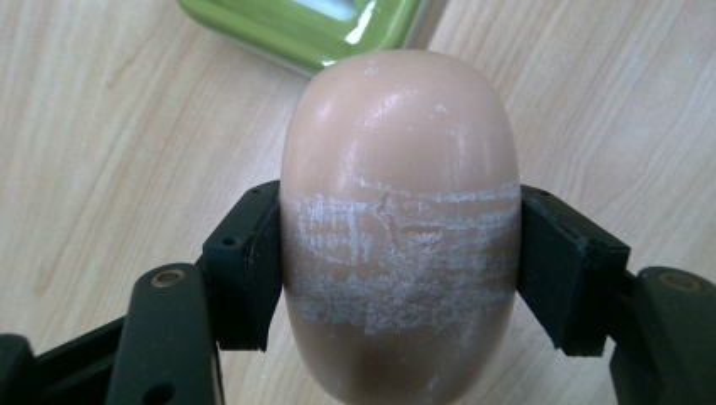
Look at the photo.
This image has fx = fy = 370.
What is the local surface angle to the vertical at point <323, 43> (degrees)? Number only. 74
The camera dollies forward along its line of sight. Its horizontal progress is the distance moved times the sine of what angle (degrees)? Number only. 9
